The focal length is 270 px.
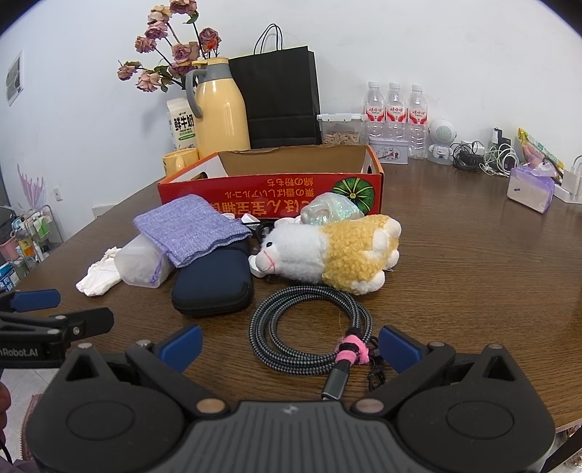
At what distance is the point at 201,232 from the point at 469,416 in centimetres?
27.6

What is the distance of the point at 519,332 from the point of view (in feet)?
0.563

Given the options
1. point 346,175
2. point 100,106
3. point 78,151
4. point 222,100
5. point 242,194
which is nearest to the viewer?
point 346,175

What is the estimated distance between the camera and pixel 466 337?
18.2 centimetres

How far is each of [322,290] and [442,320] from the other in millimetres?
109

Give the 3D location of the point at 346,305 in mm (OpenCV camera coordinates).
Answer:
(44, 34, 214)

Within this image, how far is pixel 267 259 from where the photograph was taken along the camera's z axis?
0.774 ft

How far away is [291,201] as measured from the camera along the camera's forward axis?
1.158ft

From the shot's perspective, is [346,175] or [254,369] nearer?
[254,369]

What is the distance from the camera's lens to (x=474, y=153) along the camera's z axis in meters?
0.604

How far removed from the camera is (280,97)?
641 millimetres

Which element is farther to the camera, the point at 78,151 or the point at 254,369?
the point at 78,151

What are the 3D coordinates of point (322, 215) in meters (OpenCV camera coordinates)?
(0.031, -0.048, 0.270)

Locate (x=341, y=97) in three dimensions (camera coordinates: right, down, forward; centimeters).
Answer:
(14.8, -49.8, 69.6)

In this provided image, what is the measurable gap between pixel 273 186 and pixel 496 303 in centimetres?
29.6

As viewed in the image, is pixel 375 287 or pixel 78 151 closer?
pixel 375 287

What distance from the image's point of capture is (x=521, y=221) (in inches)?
13.52

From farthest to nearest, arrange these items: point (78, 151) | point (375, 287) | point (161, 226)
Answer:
1. point (78, 151)
2. point (161, 226)
3. point (375, 287)

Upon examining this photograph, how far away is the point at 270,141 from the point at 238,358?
0.670 meters

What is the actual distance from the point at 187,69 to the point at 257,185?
1.758 feet

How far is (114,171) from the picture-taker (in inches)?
40.23

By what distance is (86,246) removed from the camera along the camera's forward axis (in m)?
0.391

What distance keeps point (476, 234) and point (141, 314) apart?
1.401ft
